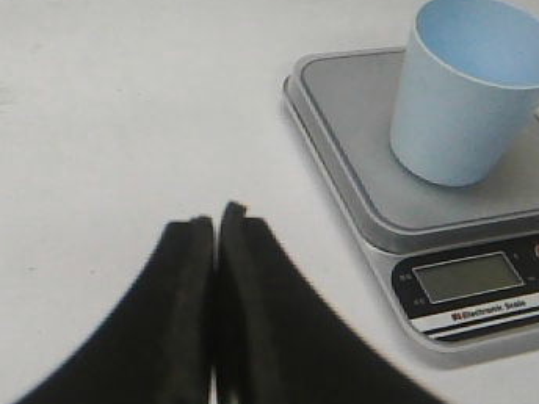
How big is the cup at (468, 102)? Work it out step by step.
Actual size ~ 10.0 cm
Edges: (442, 184), (502, 3)
Size in the image = sqrt((502 - 442)**2 + (184 - 3)**2) = 191 px
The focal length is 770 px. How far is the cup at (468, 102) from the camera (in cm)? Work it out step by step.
Distance from the camera = focal length * actual size / size in the image = 770 * 10.0 / 191 = 40.3 cm
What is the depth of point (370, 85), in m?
0.473
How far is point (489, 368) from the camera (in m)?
0.376
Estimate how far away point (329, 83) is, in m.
0.471
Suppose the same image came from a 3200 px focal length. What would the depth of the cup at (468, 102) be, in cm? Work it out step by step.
Distance from the camera = focal length * actual size / size in the image = 3200 * 10.0 / 191 = 167.5 cm
